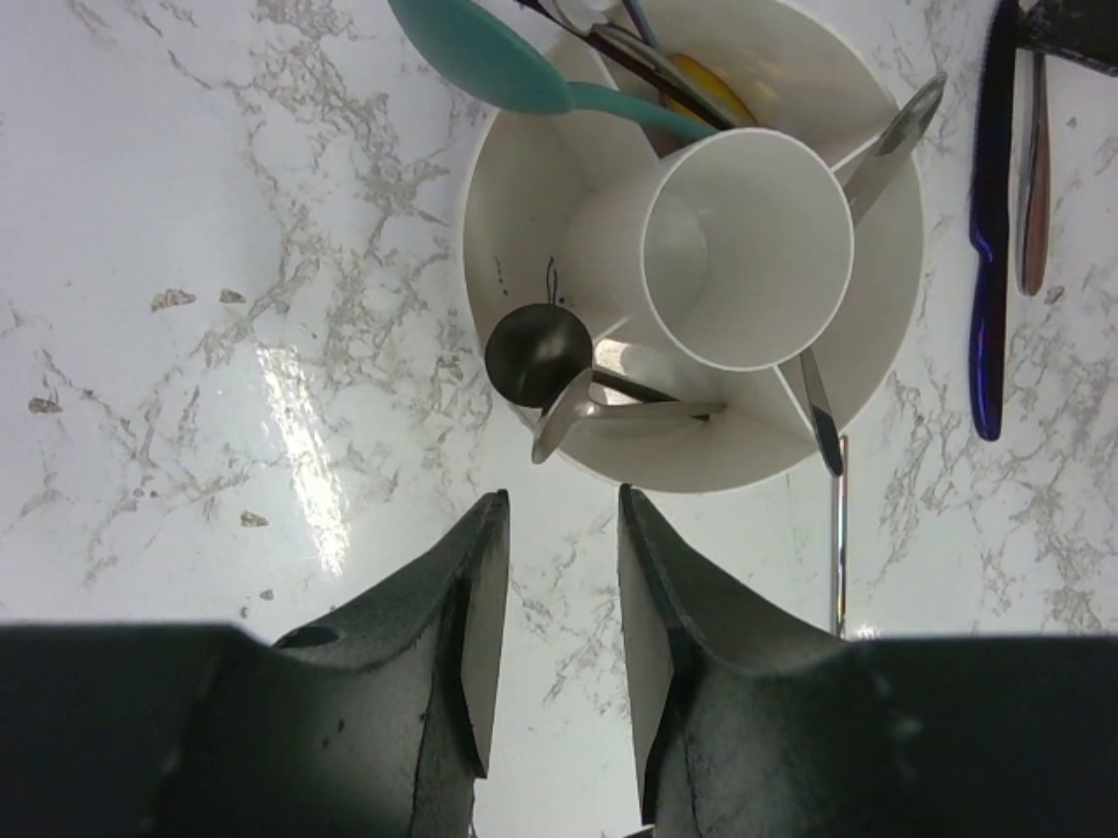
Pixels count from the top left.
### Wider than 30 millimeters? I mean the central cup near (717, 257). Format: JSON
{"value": true}

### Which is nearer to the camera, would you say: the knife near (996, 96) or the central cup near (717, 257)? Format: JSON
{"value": "central cup"}

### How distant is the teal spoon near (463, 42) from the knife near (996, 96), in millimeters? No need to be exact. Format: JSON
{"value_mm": 296}

